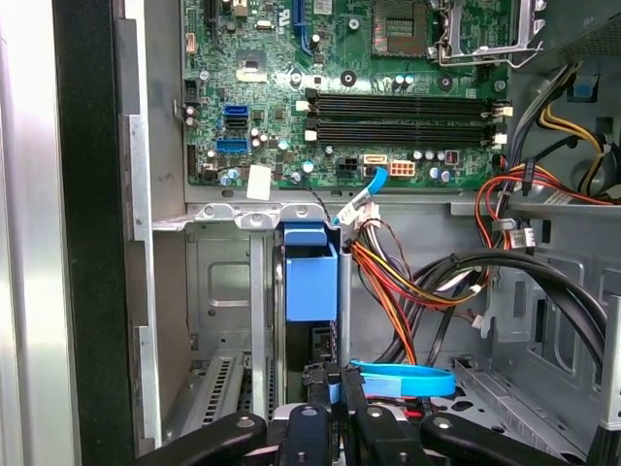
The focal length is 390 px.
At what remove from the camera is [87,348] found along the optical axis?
0.447 ft

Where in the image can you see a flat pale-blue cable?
(402, 379)

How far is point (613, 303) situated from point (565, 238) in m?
0.085

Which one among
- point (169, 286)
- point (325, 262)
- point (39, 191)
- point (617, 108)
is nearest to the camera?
point (325, 262)

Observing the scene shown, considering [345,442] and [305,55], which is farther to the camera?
[305,55]

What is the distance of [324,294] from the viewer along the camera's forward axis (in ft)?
0.522

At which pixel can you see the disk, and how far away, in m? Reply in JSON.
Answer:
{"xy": [310, 282], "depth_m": 0.158}

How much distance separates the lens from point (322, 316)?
16.0 centimetres

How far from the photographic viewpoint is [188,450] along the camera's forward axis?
0.306 ft

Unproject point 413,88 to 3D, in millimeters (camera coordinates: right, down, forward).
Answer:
(80, -115, 296)

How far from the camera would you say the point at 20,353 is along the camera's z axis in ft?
1.003

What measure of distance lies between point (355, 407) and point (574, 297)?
0.554ft

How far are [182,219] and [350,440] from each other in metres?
0.112

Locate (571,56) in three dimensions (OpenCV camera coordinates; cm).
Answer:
(18.9, -13.1, 27.4)

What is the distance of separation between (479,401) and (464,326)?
73 millimetres

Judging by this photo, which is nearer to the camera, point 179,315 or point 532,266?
point 532,266

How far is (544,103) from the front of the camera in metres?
0.288

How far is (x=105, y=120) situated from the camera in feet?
0.427

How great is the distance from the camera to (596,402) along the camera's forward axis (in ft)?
0.723
